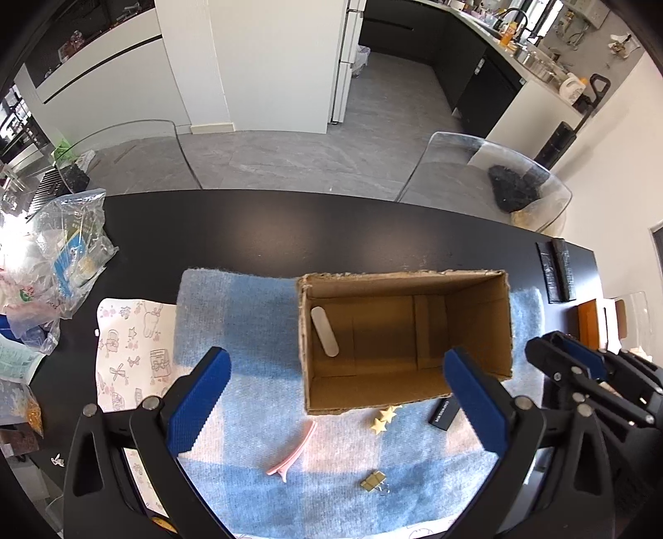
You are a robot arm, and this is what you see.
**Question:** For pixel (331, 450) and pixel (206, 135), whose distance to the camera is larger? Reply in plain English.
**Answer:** Of pixel (331, 450) and pixel (206, 135), the one with the larger depth is pixel (206, 135).

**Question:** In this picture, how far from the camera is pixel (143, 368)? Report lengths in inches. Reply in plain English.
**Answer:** In this image, the depth of pixel (143, 368) is roughly 11 inches.

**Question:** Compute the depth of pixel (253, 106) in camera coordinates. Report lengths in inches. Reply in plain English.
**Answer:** In camera coordinates, pixel (253, 106) has a depth of 46 inches.

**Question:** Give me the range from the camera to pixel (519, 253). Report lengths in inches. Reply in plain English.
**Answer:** The image puts pixel (519, 253) at a depth of 17 inches.

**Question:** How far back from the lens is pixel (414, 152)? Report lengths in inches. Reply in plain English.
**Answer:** The camera's distance to pixel (414, 152) comes out to 56 inches.

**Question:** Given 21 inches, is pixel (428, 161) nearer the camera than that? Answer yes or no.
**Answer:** Yes

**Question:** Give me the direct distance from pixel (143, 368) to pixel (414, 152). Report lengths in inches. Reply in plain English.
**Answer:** Pixel (414, 152) lies at a distance from pixel (143, 368) of about 65 inches.

